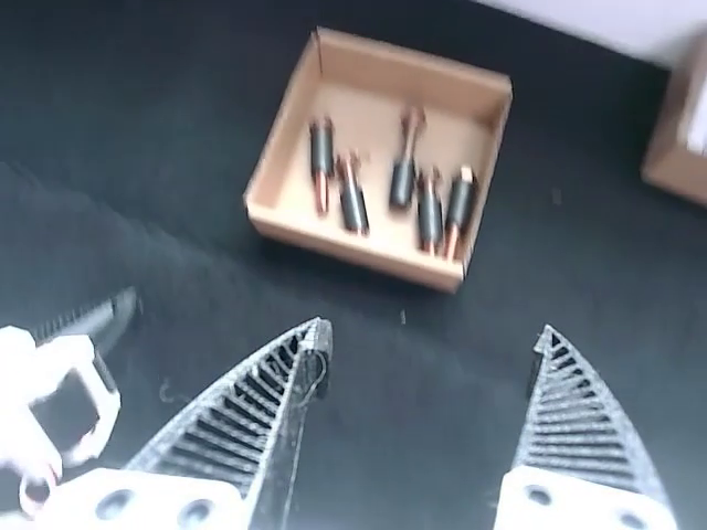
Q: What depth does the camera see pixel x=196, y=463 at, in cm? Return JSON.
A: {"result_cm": 8.5}
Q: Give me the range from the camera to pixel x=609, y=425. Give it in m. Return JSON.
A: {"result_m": 0.091}
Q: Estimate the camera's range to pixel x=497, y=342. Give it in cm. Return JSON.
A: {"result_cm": 35.7}
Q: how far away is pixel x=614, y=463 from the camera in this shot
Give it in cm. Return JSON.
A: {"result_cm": 8.3}
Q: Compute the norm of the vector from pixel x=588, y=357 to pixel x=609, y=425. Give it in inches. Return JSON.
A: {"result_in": 11.4}
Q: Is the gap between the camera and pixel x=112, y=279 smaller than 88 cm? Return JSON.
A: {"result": true}
